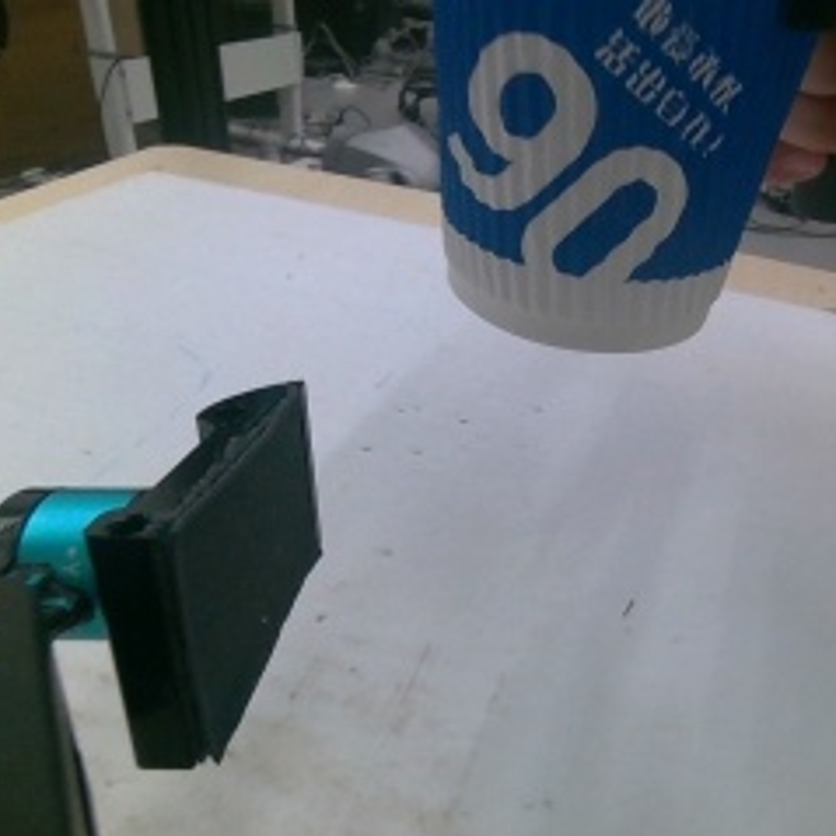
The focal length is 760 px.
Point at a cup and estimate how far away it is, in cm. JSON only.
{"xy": [620, 166], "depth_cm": 11.5}
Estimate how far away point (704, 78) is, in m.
0.110
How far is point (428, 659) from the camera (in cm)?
21.6
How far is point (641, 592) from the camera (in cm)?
24.4
